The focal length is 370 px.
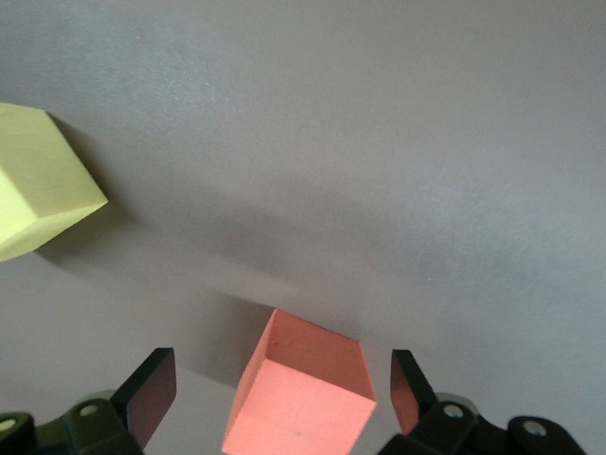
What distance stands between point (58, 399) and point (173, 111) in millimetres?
210

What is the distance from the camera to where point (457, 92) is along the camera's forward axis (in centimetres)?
20.8

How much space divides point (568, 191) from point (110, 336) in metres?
0.303

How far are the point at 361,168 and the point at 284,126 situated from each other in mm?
51

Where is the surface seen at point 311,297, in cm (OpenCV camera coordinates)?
(0.3, 4.2, 23.4)

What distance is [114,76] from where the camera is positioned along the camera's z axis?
20.4cm

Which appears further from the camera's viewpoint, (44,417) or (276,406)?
(44,417)

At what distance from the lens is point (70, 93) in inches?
8.10

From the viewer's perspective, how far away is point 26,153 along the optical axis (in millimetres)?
174

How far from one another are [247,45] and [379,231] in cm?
13.1

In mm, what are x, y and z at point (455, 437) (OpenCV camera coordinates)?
(38, 53, 93)

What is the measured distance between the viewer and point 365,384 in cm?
19.5

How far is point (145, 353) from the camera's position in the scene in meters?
0.242

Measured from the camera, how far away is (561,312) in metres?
0.238

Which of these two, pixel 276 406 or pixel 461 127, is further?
pixel 461 127

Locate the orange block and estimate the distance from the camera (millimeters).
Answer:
(303, 393), 182 millimeters

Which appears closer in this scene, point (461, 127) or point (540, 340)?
point (461, 127)

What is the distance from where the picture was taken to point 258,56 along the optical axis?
0.203m
